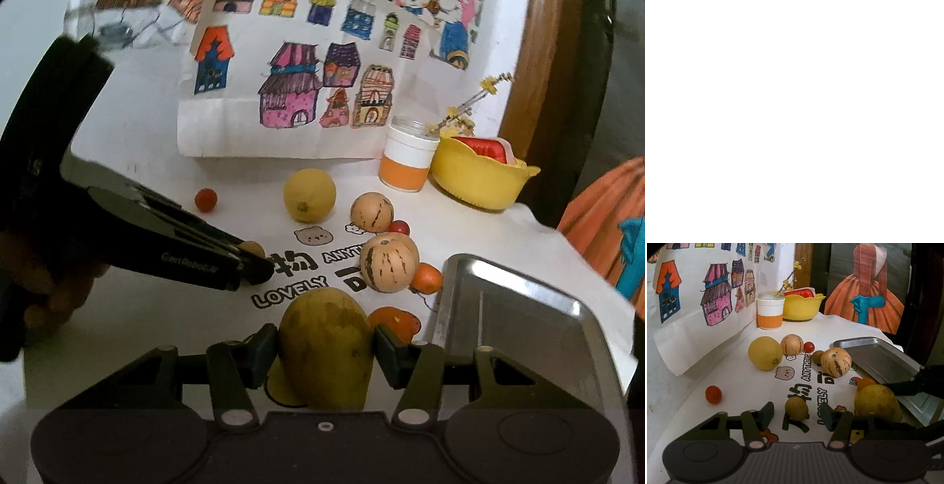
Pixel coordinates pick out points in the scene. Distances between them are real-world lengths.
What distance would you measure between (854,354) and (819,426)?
214 mm

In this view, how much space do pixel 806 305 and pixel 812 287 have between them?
0.434 m

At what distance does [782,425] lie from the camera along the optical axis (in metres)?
0.151

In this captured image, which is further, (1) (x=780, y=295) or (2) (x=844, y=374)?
(1) (x=780, y=295)

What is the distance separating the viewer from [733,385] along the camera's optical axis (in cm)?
19.5

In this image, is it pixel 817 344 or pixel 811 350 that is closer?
pixel 811 350

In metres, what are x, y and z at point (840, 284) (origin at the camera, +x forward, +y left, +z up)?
(0.688, -0.267, 0.531)

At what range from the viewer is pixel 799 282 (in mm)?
534

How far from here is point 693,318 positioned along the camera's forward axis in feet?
0.485

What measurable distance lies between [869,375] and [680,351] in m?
0.316

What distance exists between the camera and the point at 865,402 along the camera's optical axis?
13.7cm

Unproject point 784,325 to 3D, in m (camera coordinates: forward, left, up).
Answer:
(0.433, 0.039, 0.150)

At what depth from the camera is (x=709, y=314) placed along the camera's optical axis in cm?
17.9

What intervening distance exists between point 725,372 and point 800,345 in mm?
151

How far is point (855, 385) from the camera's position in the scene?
0.219 m

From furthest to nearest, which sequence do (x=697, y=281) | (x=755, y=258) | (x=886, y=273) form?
(x=886, y=273)
(x=755, y=258)
(x=697, y=281)

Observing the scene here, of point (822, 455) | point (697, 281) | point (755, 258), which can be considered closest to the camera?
point (822, 455)

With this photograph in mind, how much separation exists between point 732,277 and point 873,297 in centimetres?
86.0

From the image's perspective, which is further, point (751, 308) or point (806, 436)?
point (751, 308)

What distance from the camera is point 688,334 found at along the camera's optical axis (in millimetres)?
145

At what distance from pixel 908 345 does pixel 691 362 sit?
125.3cm

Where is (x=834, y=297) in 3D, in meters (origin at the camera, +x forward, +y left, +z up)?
(0.747, -0.238, 0.460)

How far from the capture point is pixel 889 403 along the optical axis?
0.405ft
